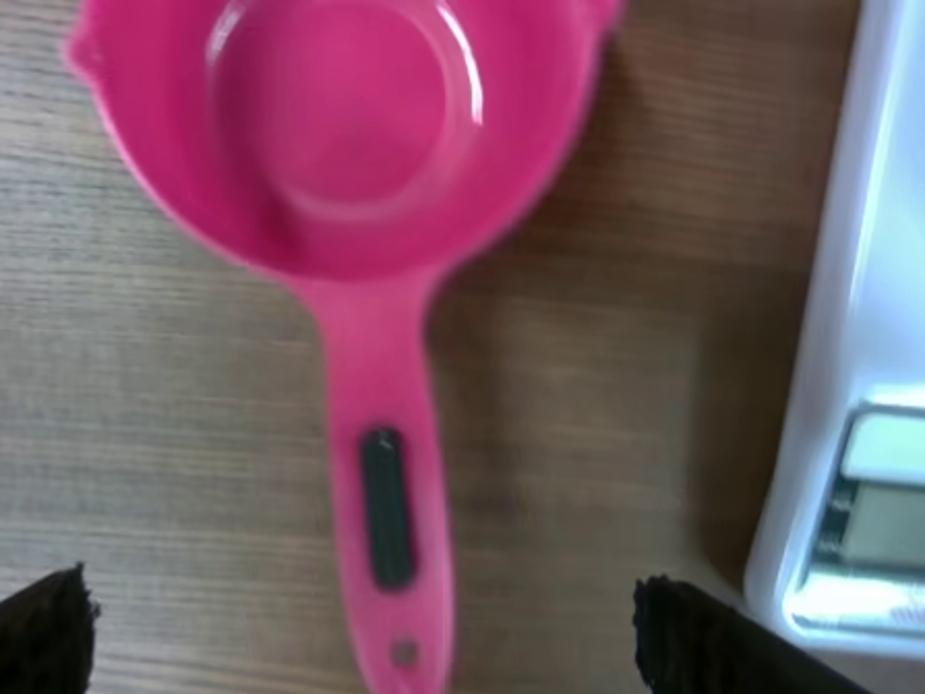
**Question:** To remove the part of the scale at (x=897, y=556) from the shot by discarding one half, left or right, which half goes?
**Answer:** Right

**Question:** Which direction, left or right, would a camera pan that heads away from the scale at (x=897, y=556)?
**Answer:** Left

